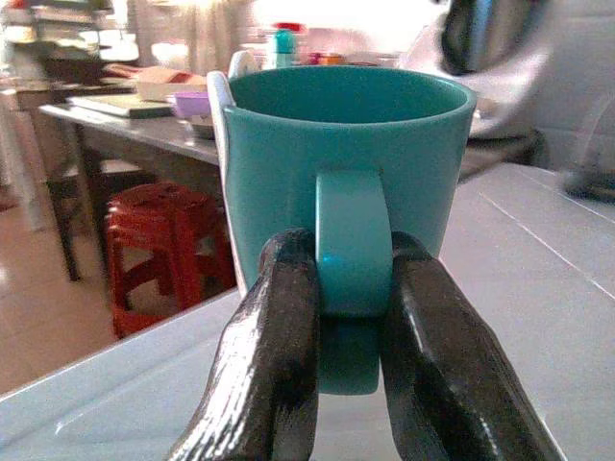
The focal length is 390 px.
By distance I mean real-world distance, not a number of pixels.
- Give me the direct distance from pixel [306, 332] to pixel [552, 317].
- 22.5 cm
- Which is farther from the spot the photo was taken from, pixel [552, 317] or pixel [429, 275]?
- Pixel [552, 317]
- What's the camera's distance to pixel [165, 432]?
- 15.0 cm
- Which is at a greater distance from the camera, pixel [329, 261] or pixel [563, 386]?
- Pixel [563, 386]
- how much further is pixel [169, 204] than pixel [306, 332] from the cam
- 100.2 cm
